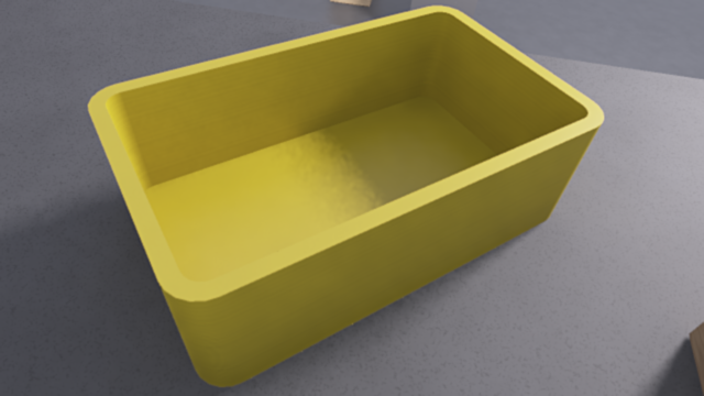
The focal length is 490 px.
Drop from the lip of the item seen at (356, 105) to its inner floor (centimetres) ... 6.6 centimeters
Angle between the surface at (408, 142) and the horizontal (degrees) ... 0 deg
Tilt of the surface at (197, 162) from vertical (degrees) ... 0 deg
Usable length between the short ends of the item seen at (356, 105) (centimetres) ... 21.4 centimeters
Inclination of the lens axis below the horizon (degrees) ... 47 deg
